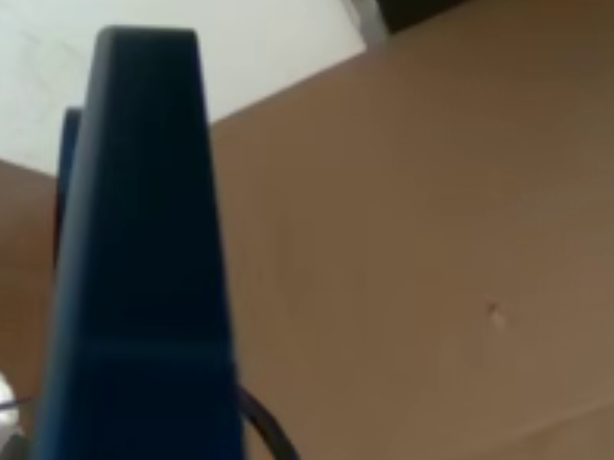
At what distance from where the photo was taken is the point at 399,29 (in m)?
1.079

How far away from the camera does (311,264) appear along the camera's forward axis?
1.071 m

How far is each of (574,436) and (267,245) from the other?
0.338 m

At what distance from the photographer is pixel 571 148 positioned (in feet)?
3.362

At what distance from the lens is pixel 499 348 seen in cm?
102.4

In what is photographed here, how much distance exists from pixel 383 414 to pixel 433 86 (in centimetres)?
33.0

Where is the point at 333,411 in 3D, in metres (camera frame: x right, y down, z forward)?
(0.021, 0.178, 1.051)

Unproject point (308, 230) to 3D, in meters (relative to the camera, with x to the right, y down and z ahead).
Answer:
(-0.002, -0.002, 1.076)

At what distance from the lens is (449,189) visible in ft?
3.437

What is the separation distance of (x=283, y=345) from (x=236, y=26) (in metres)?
0.353

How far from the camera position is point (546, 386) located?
39.83 inches

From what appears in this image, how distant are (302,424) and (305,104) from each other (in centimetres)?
32.8

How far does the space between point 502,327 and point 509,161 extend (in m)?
0.159

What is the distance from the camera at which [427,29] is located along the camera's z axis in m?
1.068

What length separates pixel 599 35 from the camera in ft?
3.372

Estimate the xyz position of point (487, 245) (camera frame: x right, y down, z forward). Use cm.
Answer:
(16.8, 1.2, 103.4)

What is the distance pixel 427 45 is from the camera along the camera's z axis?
1.067 metres
